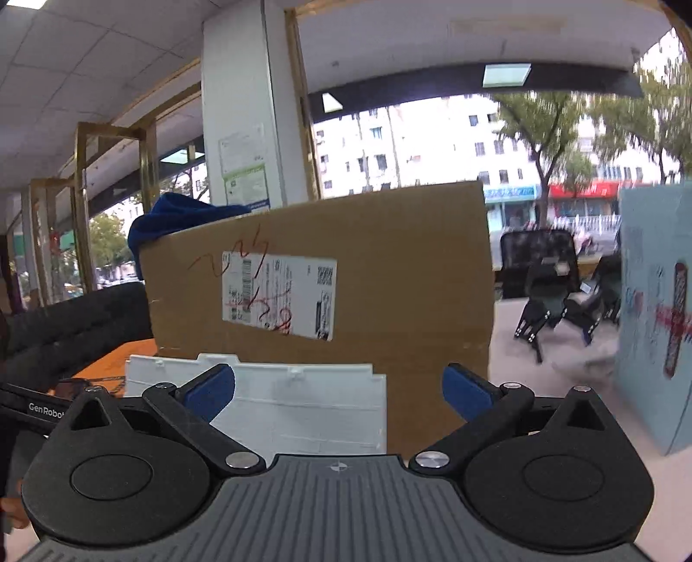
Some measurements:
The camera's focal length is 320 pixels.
Q: Given 1.8 meters, is the surface at (343, 125) nearer the camera than that? Answer yes or no.
A: No
Q: For this image, determine the depth of the surface at (521, 198). (in metres)
A: Approximately 3.24 meters
Q: Looking from the camera, how much further away is the surface at (423, 177) than the surface at (411, 233) (metres)?
A: Approximately 3.25 meters
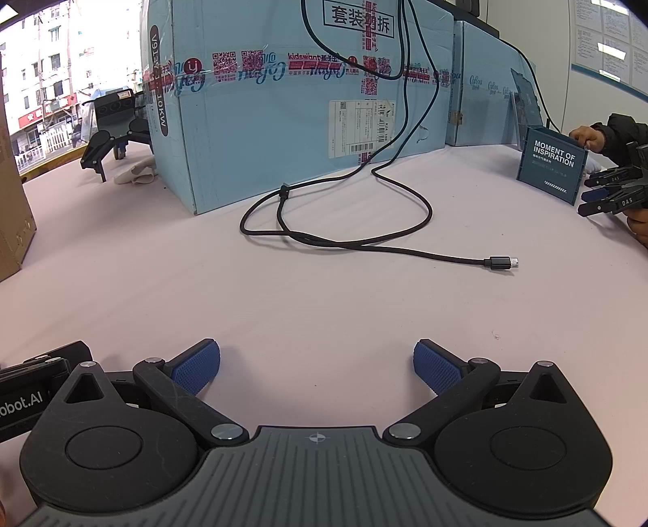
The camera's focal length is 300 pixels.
Q: Given 0.6 meters, is the surface at (399, 68) nearer the camera than that? Answer yes or no.
A: Yes
Q: For this image, determine the depth of the surface at (467, 304). (in metres)
A: Approximately 0.18 meters
Q: Looking from the camera, how much further away is the surface at (421, 166) than the surface at (383, 373) (metres)?
A: Approximately 0.27 meters
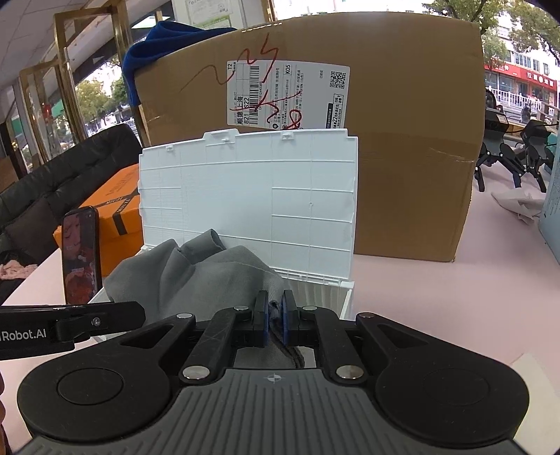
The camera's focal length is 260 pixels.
Q: Given 0.13 meters, is the lid at (252, 196) nearer the camera than that? Answer yes or no.
A: No
Q: For this image, determine the depth of the surface at (335, 264). (in metres)
A: Approximately 0.17 meters
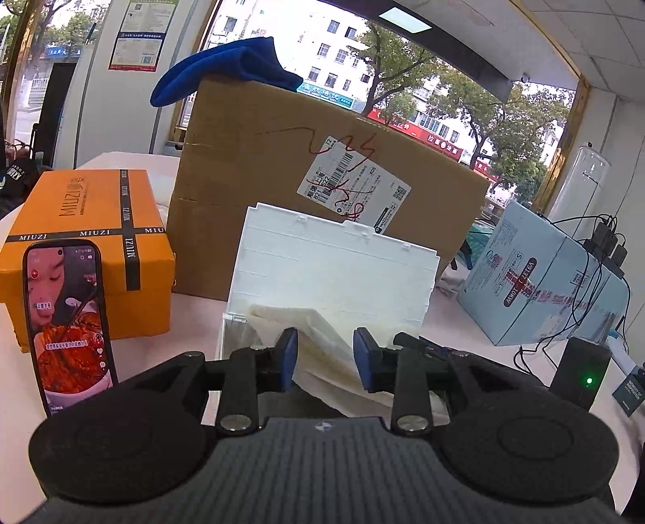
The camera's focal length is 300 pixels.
Q: Given 0.3 meters, is the light blue box at (536, 282) nearer the camera than that? Answer yes or no.
A: No
Q: For this image, determine the depth of the surface at (279, 218). (in metres)
A: Approximately 0.26 meters
